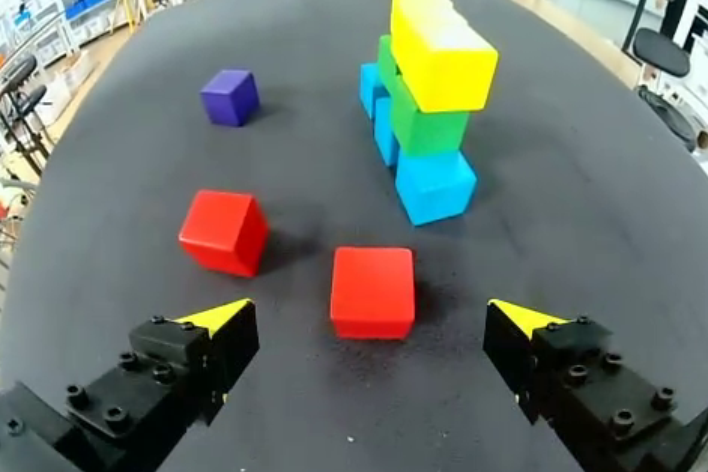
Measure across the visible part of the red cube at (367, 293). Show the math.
Physical size ≈ 3.0 cm
Edge pixels: (331, 293), (414, 293)
Apparent size = 414 − 331 = 83 px
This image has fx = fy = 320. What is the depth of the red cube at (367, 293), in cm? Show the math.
Depth = focal length × physical size / apparent size = 320 × 3.0 / 83 = 11.6 cm
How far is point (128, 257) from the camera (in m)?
0.14
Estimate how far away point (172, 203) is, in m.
0.17
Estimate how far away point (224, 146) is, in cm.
19.7
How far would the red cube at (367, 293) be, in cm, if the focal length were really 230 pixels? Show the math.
Depth = focal length × physical size / apparent size = 230 × 3.0 / 83 = 8.3 cm
